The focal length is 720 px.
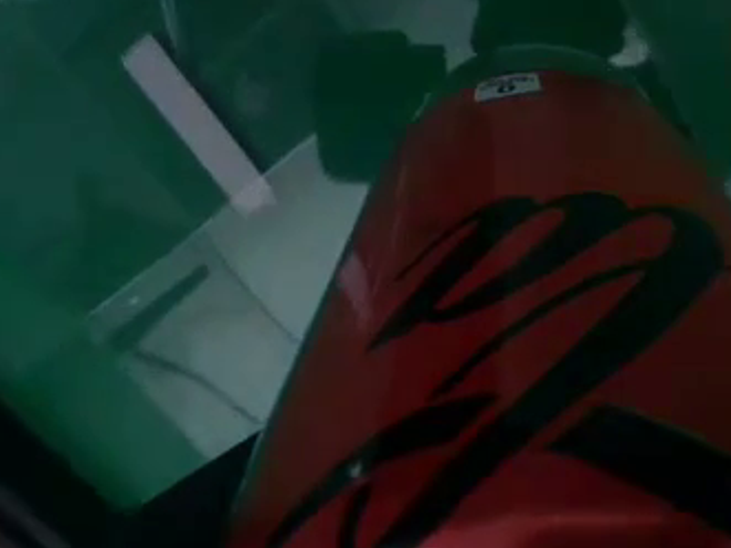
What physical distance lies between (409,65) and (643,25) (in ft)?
0.155

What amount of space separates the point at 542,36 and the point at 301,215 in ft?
0.215

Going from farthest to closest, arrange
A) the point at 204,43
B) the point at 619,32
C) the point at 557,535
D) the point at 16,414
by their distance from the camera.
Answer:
the point at 16,414, the point at 204,43, the point at 619,32, the point at 557,535

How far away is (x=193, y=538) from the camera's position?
0.222 feet

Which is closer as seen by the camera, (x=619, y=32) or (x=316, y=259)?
(x=619, y=32)

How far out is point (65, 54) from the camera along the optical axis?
0.167m

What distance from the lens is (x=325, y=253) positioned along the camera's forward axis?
17.1cm

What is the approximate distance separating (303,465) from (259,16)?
11.6cm

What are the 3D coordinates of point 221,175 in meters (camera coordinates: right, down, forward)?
(-0.032, -0.022, 0.169)

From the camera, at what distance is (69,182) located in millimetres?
179

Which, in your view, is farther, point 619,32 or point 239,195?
point 239,195

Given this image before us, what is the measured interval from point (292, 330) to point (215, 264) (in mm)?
24

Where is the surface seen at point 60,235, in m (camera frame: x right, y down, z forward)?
(-0.073, -0.009, 0.185)

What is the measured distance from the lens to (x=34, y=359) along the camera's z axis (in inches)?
7.95

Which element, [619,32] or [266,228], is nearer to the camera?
[619,32]

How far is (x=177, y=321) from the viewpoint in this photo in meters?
0.186

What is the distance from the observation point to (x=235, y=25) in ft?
0.510

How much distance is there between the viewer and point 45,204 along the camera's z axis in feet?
0.599

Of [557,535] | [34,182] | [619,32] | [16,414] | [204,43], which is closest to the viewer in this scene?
[557,535]

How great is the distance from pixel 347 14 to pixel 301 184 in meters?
0.038

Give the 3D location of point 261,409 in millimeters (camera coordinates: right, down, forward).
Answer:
(-27, 36, 193)

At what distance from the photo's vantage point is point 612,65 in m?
0.139

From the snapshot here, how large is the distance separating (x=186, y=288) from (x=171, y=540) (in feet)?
0.392
